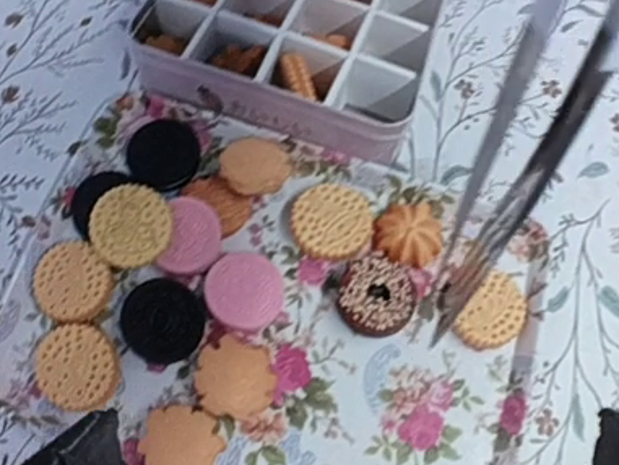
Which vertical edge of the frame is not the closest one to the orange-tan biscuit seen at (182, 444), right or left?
Right
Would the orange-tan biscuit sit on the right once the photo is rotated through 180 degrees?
Yes
